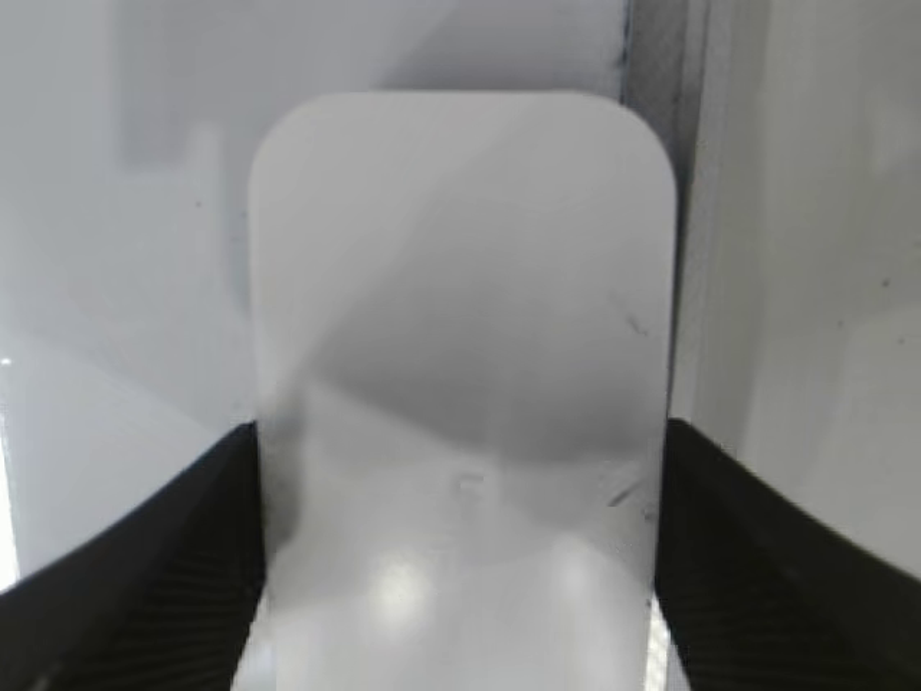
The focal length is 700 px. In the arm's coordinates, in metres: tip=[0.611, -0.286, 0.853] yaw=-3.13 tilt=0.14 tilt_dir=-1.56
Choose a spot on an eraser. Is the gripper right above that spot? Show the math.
Eraser: at (462, 389)
Spot straight below the gripper: (456, 467)
Gap right in the picture ≈ 0.000 m
Gap up in the picture ≈ 0.020 m
Picture right, in the arm's axes = (cos(yaw), sin(yaw)) = (cos(-3.13), sin(-3.13)) = (-1.000, -0.012)
Picture up, in the arm's axes = (-sin(yaw), cos(yaw)) = (0.012, -1.000)
Move = gap right × picture right + gap up × picture up = 0.000 × (-1.000, -0.012) + 0.020 × (0.012, -1.000) = (0.000, -0.020) m
Target = tip + move = (0.611, -0.286) + (0.000, -0.020) = (0.611, -0.306) m
Length of the move = √(0.000² + (-0.020)²) = 0.02000 m
Lined up (within 0.02 m)? 0.02000 ≥ 0.02, so no
